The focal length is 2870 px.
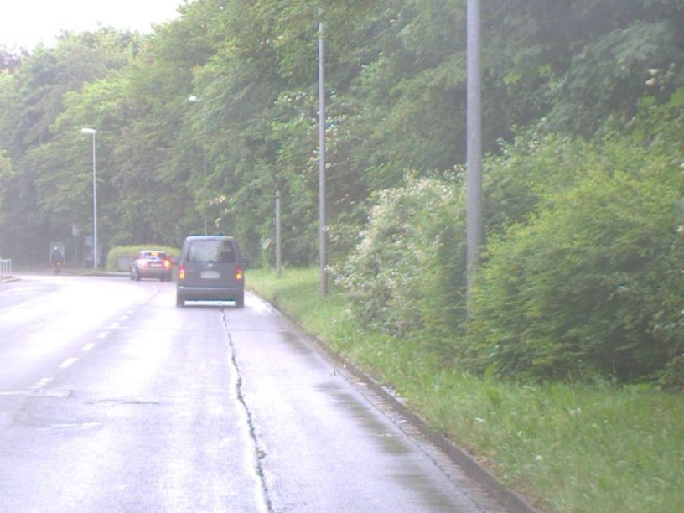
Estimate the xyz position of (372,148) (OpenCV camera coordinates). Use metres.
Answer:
(0.69, -2.45, 66.19)

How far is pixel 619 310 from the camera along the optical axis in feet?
72.7

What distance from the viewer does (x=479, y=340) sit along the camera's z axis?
27582 millimetres

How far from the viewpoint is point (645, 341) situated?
73.8ft

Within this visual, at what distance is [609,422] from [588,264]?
4731mm

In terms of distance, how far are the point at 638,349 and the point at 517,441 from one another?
336cm

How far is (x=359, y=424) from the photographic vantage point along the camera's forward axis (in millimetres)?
24009

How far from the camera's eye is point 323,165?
6845 centimetres

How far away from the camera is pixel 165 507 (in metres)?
16.3

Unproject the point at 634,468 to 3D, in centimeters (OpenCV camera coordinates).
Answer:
(154, 111, 1520)

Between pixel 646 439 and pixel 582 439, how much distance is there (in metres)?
1.30

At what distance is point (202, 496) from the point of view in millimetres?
17201

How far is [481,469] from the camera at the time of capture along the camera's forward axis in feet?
64.5

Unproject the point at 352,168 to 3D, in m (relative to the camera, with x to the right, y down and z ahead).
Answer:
(0.25, -2.03, 66.96)

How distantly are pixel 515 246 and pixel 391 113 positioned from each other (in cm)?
3830

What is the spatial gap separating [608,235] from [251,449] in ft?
11.1

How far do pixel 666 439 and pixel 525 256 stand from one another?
28.4ft

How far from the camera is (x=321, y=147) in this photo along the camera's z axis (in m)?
67.9
